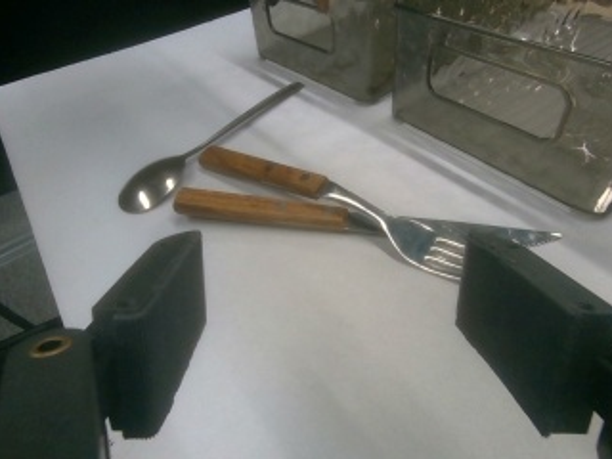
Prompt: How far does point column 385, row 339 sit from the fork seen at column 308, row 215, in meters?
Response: 0.077 m

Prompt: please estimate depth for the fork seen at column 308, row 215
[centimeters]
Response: 22.2 cm

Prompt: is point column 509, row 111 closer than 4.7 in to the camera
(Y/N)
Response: N

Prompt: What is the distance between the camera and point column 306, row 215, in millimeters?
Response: 223 mm

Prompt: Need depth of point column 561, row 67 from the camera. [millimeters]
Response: 189 mm

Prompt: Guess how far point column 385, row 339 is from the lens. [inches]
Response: 7.1 in

